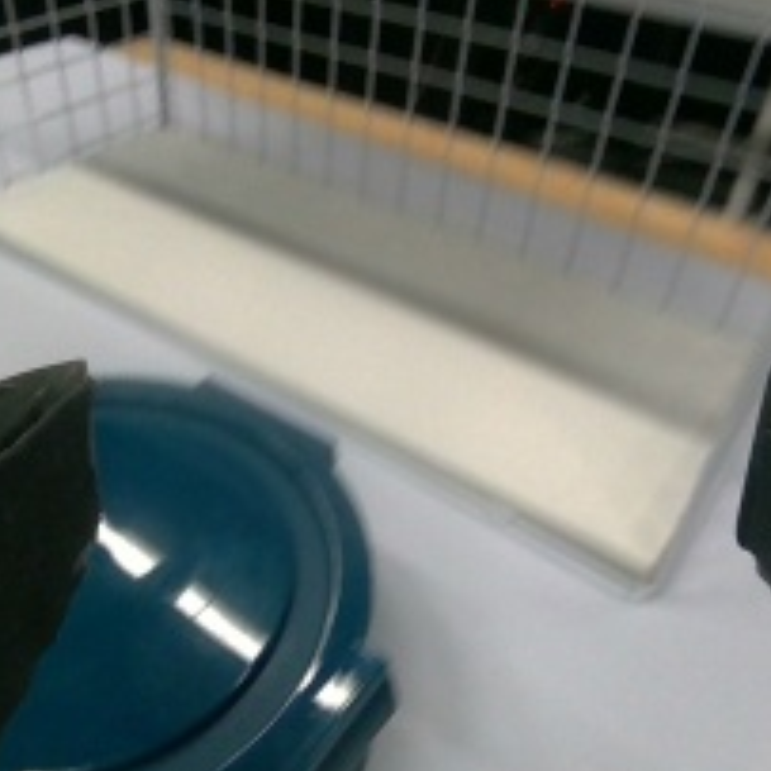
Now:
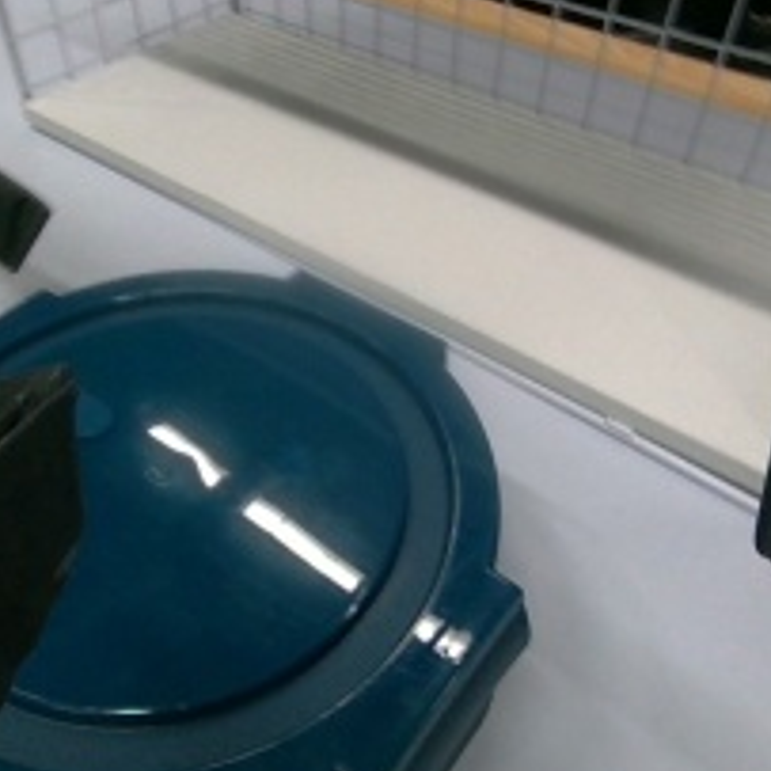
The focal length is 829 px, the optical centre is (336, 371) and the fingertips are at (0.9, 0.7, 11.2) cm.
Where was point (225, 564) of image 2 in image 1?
[132, 642]
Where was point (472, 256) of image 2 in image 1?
[373, 358]
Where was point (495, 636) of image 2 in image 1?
[360, 706]
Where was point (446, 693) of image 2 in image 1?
[314, 755]
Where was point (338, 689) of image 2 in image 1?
[225, 750]
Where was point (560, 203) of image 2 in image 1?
[452, 309]
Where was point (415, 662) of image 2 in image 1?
[292, 726]
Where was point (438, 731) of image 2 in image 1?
out of view
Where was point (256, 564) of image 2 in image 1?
[159, 641]
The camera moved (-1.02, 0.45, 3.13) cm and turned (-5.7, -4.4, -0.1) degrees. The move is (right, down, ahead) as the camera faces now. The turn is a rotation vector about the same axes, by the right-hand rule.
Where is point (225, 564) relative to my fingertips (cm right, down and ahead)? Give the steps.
In image 1: (132, 642)
Lens distortion: small, but the parallax is too slight for a reliable depth
Estimated depth: about 16.7 cm
Right of the camera = (x - centre x) * depth / focal length = (225 - 336) * 16.7 / 829 = -2.2 cm
Down from the camera = (y - centre y) * depth / focal length = (564 - 371) * 16.7 / 829 = 3.9 cm
Offset = (right, down, depth) - fingertips = (-2.2, 3.9, 16.7) - (0.9, 0.7, 11.2) = (-3.1, 3.2, 5.5) cm
Would the fingertips close on that exact spot? no
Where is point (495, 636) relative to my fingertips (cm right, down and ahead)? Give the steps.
In image 1: (360, 706)
Lens distortion: small
Without the rotation = (360, 706) rotated by (5.7, 4.4, 0.1) degrees = (422, 615)
Shift in x = 422 - 495 = -73 px
Pixels from centre = 422 - 336 = 86 px
Depth = (focal length * move right - pixels from centre * move ahead) / shift = (829 * (-1.02) - 86 * 3.13) / (-73) = (-845.58 - 269.18) / (-73) = -1114.76 / (-73) = 15.3 cm
Right of the camera = (x - centre x) * depth / focal length = (495 - 336) * 15.3 / 829 = 2.9 cm
Down from the camera = (y - centre y) * depth / focal length = (636 - 371) * 15.3 / 829 = 4.9 cm
Offset = (right, down, depth) - fingertips = (2.9, 4.9, 15.3) - (0.9, 0.7, 11.2) = (2.0, 4.2, 4.1) cm
Would the fingertips close on that exact spot? no
